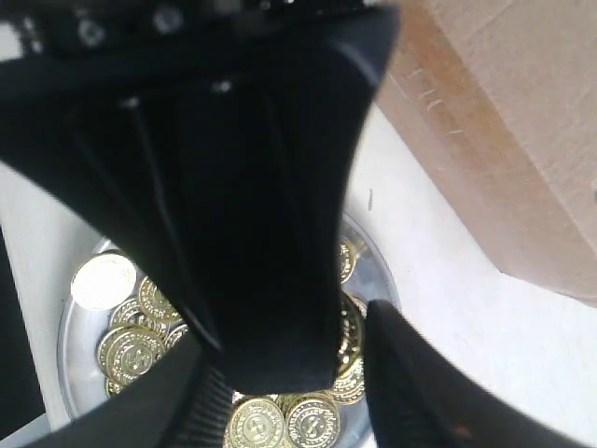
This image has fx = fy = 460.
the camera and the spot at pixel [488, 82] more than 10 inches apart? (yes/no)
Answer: No.
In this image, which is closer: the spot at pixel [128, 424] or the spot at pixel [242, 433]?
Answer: The spot at pixel [128, 424].
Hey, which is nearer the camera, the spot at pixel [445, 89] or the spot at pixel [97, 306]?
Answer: The spot at pixel [445, 89].
